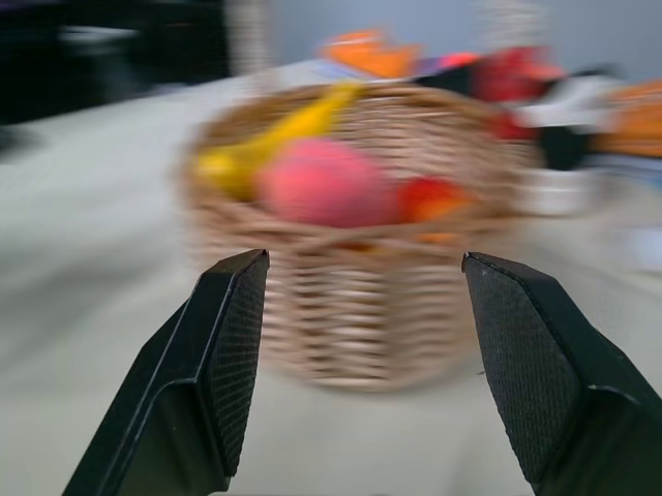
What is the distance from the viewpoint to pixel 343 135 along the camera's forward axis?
316 millimetres

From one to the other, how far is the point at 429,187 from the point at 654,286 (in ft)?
0.551

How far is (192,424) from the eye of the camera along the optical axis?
0.062 meters

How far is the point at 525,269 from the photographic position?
84 millimetres

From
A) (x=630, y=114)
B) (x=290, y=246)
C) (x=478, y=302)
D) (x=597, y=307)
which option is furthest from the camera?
(x=630, y=114)

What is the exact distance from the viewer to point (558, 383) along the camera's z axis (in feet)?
0.203

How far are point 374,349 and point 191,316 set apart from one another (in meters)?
0.136

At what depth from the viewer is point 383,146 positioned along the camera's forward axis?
1.004 feet

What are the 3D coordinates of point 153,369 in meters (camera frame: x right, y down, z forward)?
(-0.026, 0.018, 0.060)

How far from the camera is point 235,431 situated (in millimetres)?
72

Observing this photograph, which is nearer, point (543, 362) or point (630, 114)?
point (543, 362)

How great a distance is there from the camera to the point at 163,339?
65mm

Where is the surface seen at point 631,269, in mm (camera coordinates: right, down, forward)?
(217, 16, 287)

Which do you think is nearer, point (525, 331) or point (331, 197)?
point (525, 331)

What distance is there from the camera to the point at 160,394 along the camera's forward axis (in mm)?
57

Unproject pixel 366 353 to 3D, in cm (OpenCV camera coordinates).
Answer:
(1.9, 5.0, 19.1)

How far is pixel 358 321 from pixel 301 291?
0.098 feet

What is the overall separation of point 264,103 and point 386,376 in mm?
207

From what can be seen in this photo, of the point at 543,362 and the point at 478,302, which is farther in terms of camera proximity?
the point at 478,302

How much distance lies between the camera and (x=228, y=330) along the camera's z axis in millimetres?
69

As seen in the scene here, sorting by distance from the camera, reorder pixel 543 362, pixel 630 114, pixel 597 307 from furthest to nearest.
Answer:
pixel 630 114
pixel 597 307
pixel 543 362
